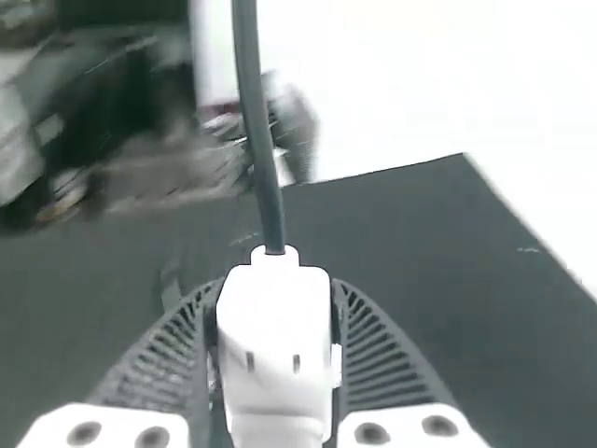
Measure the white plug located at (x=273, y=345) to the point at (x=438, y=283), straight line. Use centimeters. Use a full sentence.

The real-world distance between the white plug located at (x=273, y=345) and the point at (x=438, y=283) is approximately 38.3 cm.

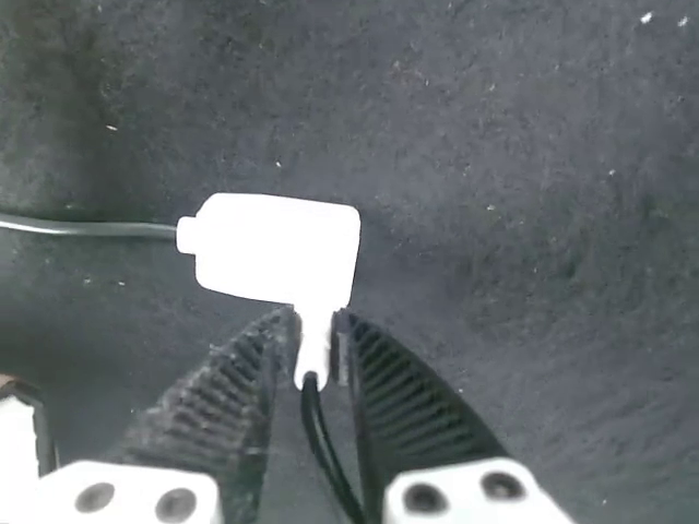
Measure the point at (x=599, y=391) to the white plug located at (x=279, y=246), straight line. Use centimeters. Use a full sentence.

The real-world distance between the point at (x=599, y=391) and the white plug located at (x=279, y=246) is approximately 13.3 cm.

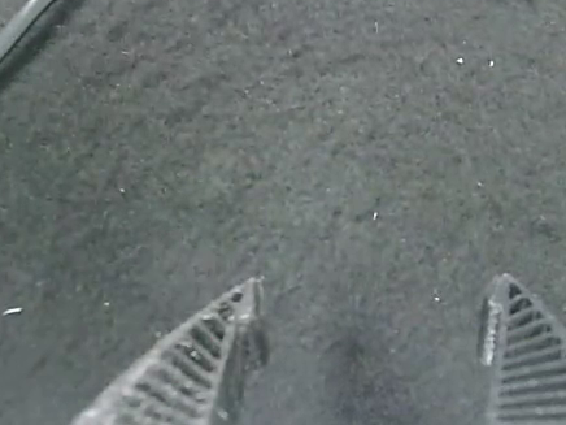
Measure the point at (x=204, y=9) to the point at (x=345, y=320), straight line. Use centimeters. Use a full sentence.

The real-world distance between the point at (x=204, y=9) and the point at (x=345, y=320) is approximately 10.7 cm.

